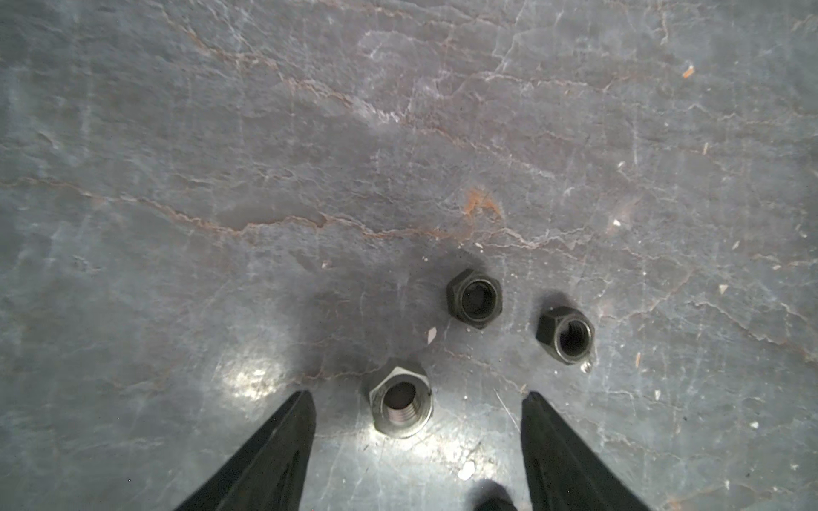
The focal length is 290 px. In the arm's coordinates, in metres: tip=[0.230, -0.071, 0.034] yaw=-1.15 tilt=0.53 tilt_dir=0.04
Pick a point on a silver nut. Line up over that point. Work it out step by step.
Silver nut: pixel (398, 382)
Where the gripper would land: (402, 388)
Error right in the picture ≈ -0.002 m
Error up in the picture ≈ 0.003 m
Picture right, in the arm's axes = (cos(yaw), sin(yaw)) = (cos(-1.15), sin(-1.15)) = (0.408, -0.913)
Picture up, in the arm's axes = (-sin(yaw), cos(yaw)) = (0.913, 0.408)
Move = error right × picture right + error up × picture up = -0.002 × (0.408, -0.913) + 0.003 × (0.913, 0.408) = (0.002, 0.003) m
Goal = tip + move = (0.230, -0.071) + (0.002, 0.003) = (0.232, -0.068) m
Length of the move = √(0.002² + 0.003²) = 0.004 m
Lined up before moving (within 0.02 m)? 0.004 < 0.02, so yes
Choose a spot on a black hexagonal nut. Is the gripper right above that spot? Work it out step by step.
Black hexagonal nut: pixel (473, 290)
Where the gripper would land: (402, 388)
Error right in the picture ≈ 0.031 m
Error up in the picture ≈ 0.034 m
Picture right, in the arm's axes = (cos(yaw), sin(yaw)) = (cos(-1.15), sin(-1.15)) = (0.408, -0.913)
Picture up, in the arm's axes = (-sin(yaw), cos(yaw)) = (0.913, 0.408)
Move = error right × picture right + error up × picture up = 0.031 × (0.408, -0.913) + 0.034 × (0.913, 0.408) = (0.044, -0.014) m
Goal = tip + move = (0.230, -0.071) + (0.044, -0.014) = (0.274, -0.085) m
Length of the move = √(0.044² + (-0.014)²) = 0.046 m
Lined up (within 0.02 m)? 0.046 ≥ 0.02, so no
